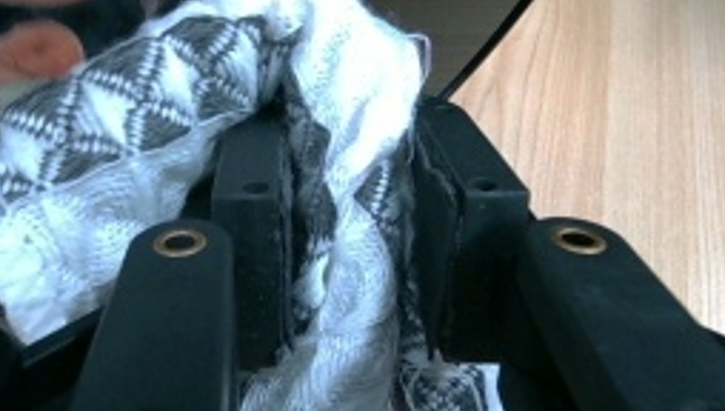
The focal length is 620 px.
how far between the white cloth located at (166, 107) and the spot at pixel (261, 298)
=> 2.9 cm.
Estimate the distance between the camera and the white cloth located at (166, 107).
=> 8.1 cm.
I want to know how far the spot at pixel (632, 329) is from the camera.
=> 6.5 cm.
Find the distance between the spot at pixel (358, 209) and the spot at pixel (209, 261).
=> 2.7 cm.
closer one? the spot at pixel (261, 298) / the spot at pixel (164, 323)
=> The spot at pixel (164, 323).
